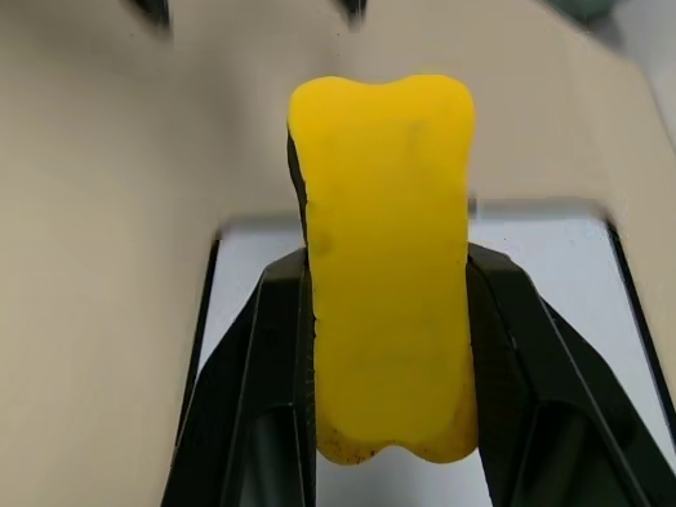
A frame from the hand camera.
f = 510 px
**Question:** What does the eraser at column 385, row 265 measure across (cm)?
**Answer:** I'd estimate 2.5 cm.

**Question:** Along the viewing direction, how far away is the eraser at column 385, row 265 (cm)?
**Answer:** 8.1 cm from the camera.

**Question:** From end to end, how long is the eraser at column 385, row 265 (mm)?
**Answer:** It's 59 mm long.

